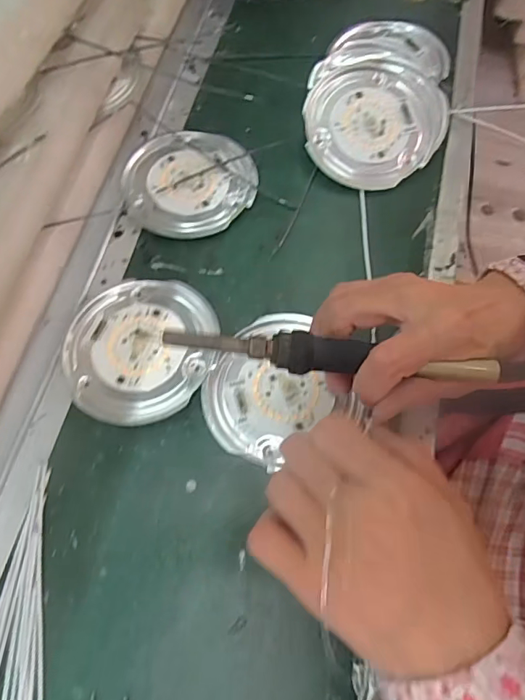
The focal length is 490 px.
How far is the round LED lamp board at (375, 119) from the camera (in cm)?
40.1
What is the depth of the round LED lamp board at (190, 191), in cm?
39.5
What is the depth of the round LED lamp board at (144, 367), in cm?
33.7
